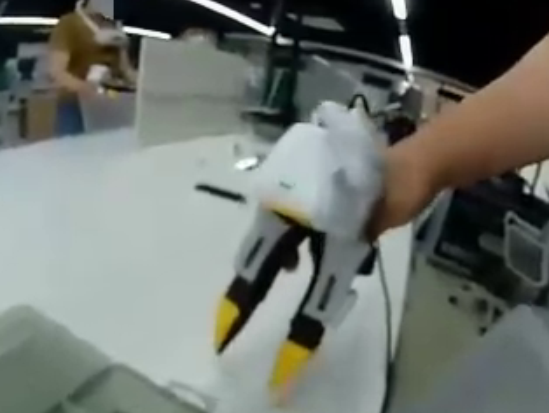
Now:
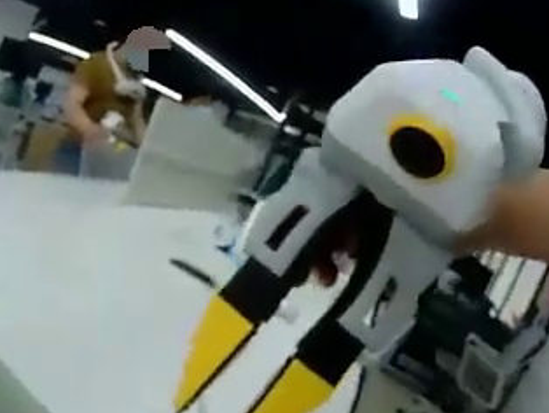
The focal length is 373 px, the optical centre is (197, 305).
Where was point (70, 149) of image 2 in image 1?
[68, 110]
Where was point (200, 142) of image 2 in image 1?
[197, 72]
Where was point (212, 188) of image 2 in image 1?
[221, 111]
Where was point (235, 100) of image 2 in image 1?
[220, 24]
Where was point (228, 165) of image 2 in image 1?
[231, 86]
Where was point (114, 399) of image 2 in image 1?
[168, 329]
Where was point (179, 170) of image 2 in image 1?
[182, 101]
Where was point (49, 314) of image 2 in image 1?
[86, 264]
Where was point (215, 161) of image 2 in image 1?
[218, 86]
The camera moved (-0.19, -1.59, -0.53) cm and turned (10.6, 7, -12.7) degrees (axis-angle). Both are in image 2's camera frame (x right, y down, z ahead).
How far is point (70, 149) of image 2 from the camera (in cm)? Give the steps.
In image 1: (68, 110)
Lens distortion: too large to triangulate
Depth: about 140.5 cm
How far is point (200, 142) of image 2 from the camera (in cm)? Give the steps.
In image 1: (197, 72)
Lens distortion: too large to triangulate
Depth: about 136.1 cm
